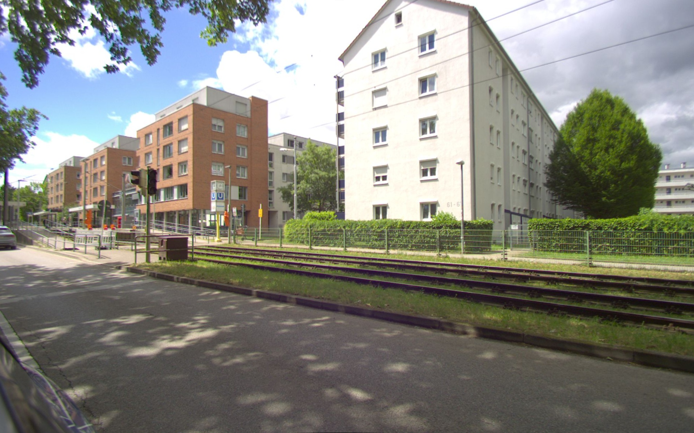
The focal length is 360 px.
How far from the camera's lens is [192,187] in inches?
1715

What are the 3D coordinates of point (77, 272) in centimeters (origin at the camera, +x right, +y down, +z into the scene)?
(-784, 165, 1069)

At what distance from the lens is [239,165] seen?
4841cm

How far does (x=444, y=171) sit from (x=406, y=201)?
10.6 feet

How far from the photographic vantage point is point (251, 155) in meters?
49.7

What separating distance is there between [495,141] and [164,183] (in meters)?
41.6

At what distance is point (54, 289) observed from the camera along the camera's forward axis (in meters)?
7.98

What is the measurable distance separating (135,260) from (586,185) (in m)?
34.3

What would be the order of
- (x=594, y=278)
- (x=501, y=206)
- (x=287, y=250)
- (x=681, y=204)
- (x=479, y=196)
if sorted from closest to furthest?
1. (x=594, y=278)
2. (x=287, y=250)
3. (x=479, y=196)
4. (x=501, y=206)
5. (x=681, y=204)

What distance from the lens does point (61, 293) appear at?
24.6ft

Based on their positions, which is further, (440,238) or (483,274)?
(440,238)

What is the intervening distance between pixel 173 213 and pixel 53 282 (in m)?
43.0

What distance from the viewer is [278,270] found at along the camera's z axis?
11157 mm

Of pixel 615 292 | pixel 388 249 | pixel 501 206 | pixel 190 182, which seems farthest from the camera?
pixel 190 182

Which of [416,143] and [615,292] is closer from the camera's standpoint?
[615,292]

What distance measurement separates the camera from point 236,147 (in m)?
48.6

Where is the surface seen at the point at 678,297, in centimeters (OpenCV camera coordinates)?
(662, 156, 709)

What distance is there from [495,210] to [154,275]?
910 inches

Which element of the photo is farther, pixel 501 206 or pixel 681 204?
pixel 681 204

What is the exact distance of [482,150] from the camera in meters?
24.1

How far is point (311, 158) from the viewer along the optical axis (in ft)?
159

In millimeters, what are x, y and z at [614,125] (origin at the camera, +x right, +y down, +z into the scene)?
(23128, -7444, 30603)

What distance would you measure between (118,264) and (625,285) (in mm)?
14273
